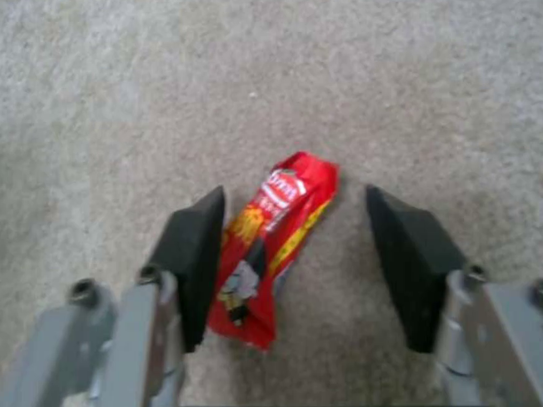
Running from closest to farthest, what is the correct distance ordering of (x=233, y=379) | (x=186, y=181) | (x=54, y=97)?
(x=233, y=379), (x=186, y=181), (x=54, y=97)

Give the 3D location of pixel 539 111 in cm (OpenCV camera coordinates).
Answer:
(11.5, -3.0, 13.0)

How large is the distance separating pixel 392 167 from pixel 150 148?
0.12 m

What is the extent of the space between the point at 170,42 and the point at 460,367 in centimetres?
18.5

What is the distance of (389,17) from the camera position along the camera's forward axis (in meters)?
0.16

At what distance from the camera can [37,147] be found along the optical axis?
0.586ft

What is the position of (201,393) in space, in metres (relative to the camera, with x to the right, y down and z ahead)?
(-0.028, 0.058, 0.122)

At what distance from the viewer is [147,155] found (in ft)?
0.53

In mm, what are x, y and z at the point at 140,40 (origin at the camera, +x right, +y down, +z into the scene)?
(-82, -77, 190)

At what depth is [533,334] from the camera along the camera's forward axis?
6.2cm

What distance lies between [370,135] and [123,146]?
12.9 cm

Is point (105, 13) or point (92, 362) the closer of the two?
point (92, 362)

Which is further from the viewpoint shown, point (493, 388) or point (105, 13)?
point (105, 13)

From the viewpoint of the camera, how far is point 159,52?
183 mm

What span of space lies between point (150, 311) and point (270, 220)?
0.06 metres

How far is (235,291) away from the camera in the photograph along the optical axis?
0.11 m

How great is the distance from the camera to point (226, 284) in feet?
0.37

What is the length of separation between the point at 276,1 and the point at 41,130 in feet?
0.50

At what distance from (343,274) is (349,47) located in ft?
0.29

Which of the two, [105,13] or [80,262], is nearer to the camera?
[80,262]

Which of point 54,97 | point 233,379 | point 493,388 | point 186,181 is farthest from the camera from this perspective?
point 54,97

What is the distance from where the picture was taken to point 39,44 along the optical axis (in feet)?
0.69

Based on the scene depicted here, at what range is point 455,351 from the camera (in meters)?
0.08
